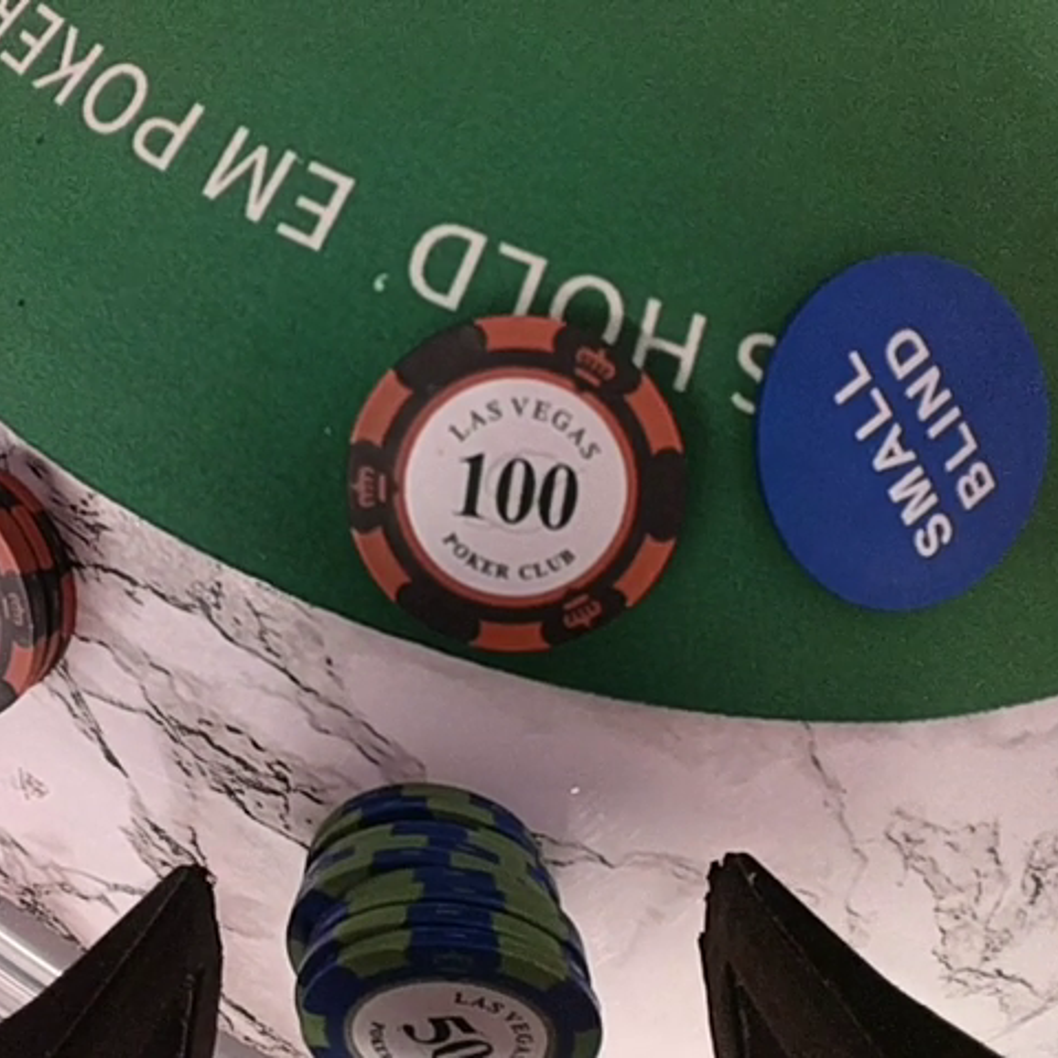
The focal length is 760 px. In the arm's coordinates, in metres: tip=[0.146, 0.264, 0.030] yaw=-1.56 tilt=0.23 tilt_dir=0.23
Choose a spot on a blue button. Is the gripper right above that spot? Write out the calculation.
Blue button: pixel (902, 406)
Spot straight below the gripper: (464, 909)
Gap right in the picture ≈ 0.058 m
Gap up in the picture ≈ 0.066 m
Picture right, in the arm's axes = (cos(yaw), sin(yaw)) = (cos(-1.56), sin(-1.56)) = (0.011, -1.000)
Picture up, in the arm's axes = (-sin(yaw), cos(yaw)) = (1.000, 0.011)
Move = gap right * picture right + gap up * picture up = 0.058 * (0.011, -1.000) + 0.066 * (1.000, 0.011) = (0.067, -0.057) m
New position = tip + move = (0.146, 0.264) + (0.067, -0.057) = (0.213, 0.207) m
Distance to move = sqrt(0.067^2 + (-0.057)^2) = 0.088 m
Lined up (within 0.02 m)? 0.088 >= 0.02, so no
